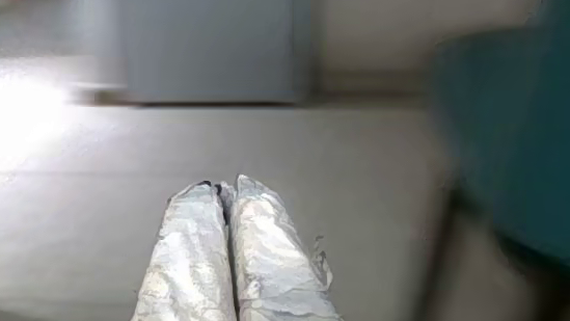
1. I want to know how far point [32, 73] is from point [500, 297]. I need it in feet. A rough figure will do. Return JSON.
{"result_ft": 7}
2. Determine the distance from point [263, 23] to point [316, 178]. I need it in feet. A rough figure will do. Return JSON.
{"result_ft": 2}
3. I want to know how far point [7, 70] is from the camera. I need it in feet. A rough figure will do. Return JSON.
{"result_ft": 9}
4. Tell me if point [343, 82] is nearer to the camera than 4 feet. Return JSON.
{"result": false}
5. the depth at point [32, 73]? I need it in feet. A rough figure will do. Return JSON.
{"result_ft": 9}
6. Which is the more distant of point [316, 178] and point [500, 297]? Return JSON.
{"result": "point [316, 178]"}
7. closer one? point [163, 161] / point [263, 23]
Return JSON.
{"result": "point [163, 161]"}
